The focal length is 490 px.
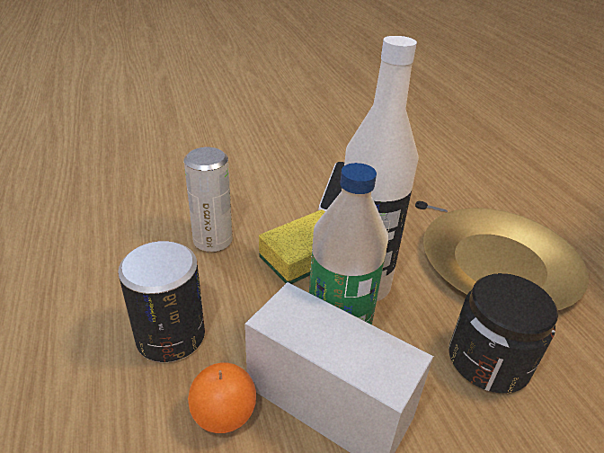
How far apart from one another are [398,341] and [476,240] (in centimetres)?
32.6

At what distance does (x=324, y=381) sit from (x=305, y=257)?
213mm

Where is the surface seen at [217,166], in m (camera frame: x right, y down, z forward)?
(-0.100, -0.071, 0.586)

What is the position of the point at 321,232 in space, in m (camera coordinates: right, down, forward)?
(0.017, 0.005, 0.446)

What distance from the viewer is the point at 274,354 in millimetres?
440

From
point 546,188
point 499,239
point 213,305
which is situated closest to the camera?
point 213,305

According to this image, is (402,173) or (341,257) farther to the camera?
(402,173)

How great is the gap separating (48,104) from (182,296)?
28.76 inches

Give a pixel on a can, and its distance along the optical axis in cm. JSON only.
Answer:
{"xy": [163, 300], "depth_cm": 46.2}

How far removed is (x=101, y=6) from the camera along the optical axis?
158.8cm

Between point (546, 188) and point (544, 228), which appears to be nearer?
point (544, 228)

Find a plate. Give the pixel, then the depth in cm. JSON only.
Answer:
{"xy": [504, 250], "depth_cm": 68.7}

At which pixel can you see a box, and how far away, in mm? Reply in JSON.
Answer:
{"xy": [334, 371], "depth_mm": 405}

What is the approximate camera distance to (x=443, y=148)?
0.926m

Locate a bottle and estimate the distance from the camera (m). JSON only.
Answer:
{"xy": [350, 246], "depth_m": 0.431}

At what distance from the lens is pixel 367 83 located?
1.171 metres

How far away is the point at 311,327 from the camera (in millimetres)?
441

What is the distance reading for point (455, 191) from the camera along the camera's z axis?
80.9cm

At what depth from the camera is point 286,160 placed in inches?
34.08

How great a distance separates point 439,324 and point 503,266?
15.0 cm

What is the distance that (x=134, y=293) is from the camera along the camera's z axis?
458 mm
